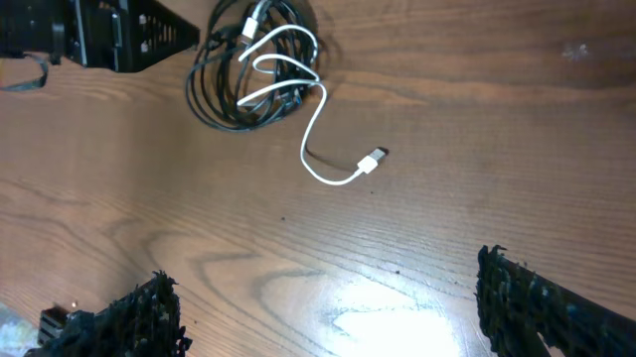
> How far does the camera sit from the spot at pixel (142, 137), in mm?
488 mm
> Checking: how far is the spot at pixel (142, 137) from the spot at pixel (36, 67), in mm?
393 mm
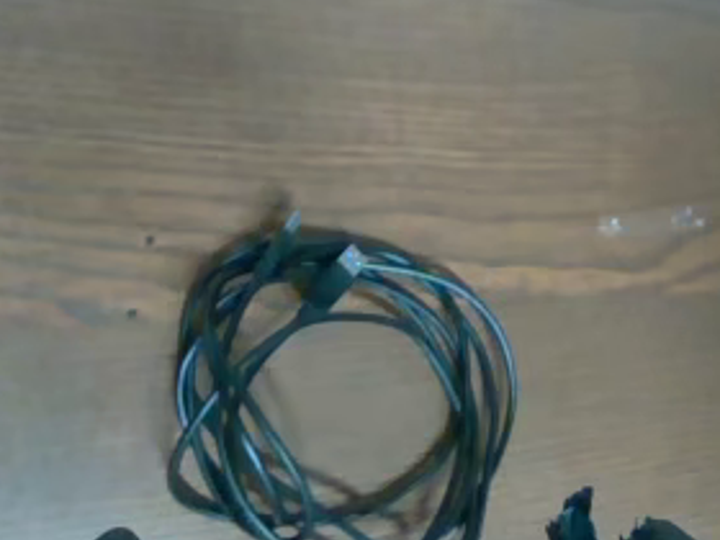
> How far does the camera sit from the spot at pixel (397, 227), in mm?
449 mm
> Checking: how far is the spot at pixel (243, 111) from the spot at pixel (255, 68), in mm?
26 mm
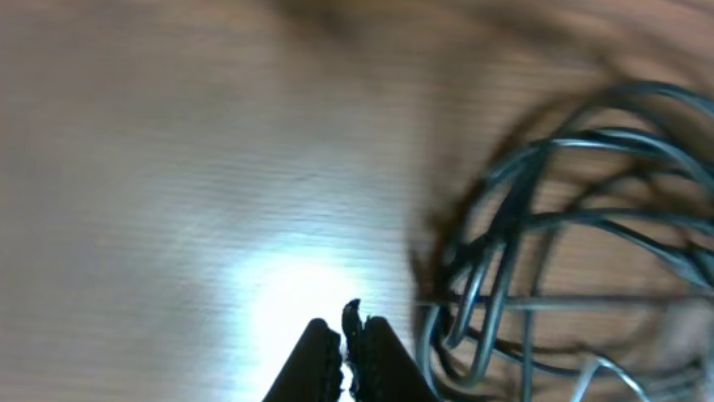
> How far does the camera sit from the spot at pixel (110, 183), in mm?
166 mm
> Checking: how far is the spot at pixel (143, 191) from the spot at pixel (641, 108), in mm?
211 mm
